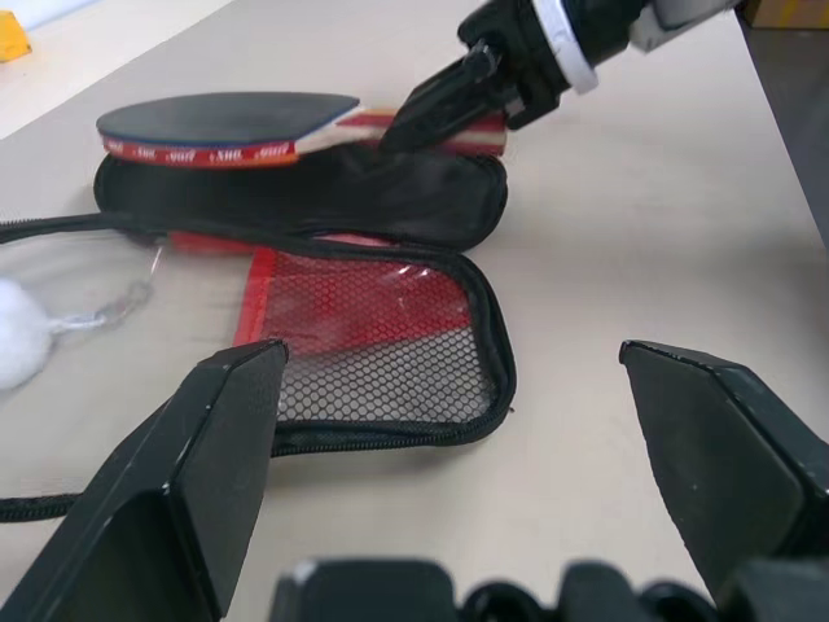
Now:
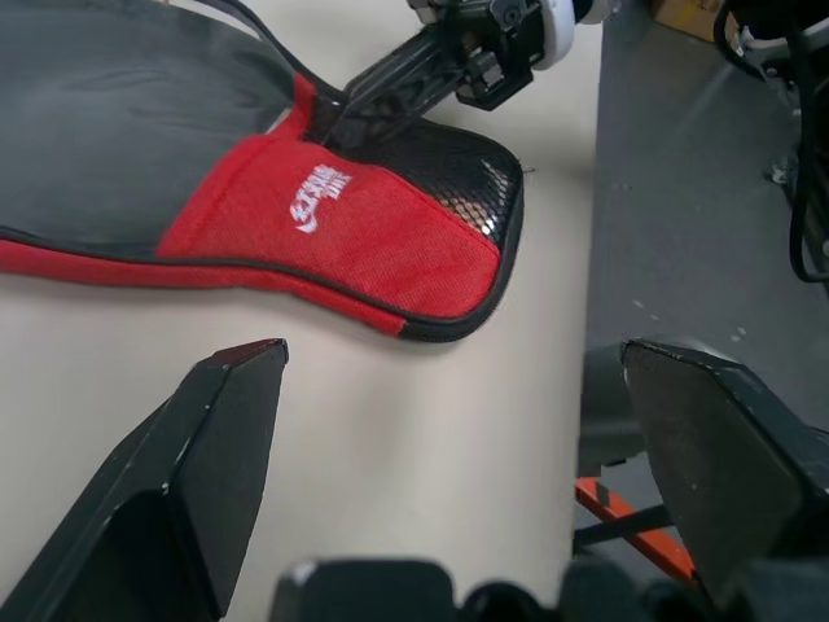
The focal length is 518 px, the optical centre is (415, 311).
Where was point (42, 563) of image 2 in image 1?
on the gripper
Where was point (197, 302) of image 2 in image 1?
hidden
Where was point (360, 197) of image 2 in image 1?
hidden
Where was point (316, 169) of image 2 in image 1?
hidden
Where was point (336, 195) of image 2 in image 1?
hidden
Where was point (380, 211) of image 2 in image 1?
hidden
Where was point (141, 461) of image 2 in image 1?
on the gripper
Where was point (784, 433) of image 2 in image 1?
on the gripper
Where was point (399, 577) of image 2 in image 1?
on the gripper
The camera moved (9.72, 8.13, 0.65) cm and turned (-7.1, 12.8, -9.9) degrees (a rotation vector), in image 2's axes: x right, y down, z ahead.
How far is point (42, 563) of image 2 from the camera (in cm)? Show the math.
In image 1: it moves with the camera, so can't triangulate
Depth ≈ 5.3 cm
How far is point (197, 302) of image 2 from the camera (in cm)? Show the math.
In image 1: hidden, so can't triangulate
Depth ≈ 19.9 cm
